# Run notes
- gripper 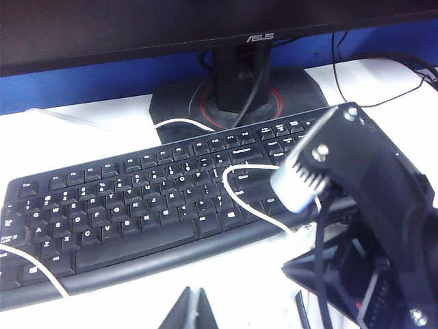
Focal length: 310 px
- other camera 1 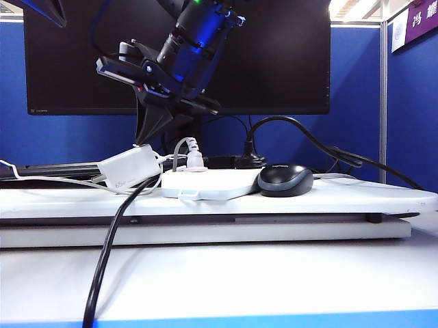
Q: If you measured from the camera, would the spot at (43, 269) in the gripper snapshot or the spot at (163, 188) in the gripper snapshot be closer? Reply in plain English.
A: The spot at (43, 269) in the gripper snapshot and the spot at (163, 188) in the gripper snapshot differ in depth, and the closer of them is the spot at (43, 269) in the gripper snapshot.
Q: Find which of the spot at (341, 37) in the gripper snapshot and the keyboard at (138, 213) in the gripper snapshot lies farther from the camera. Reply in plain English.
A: Ranking the spot at (341, 37) in the gripper snapshot and the keyboard at (138, 213) in the gripper snapshot by depth, the farther comes out as the spot at (341, 37) in the gripper snapshot.
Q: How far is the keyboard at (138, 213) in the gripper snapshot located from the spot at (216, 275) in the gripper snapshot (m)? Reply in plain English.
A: From the keyboard at (138, 213) in the gripper snapshot to the spot at (216, 275) in the gripper snapshot it is 0.100 m.
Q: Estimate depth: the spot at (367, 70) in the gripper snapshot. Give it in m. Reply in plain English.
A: The camera sees the spot at (367, 70) in the gripper snapshot at a depth of 0.533 m.
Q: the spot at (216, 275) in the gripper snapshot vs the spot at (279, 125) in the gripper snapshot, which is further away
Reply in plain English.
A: Of the spot at (216, 275) in the gripper snapshot and the spot at (279, 125) in the gripper snapshot, the more distant from the viewpoint is the spot at (279, 125) in the gripper snapshot.
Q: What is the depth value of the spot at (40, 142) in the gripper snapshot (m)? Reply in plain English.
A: Along the camera's viewing axis, the spot at (40, 142) in the gripper snapshot is 0.433 m out.
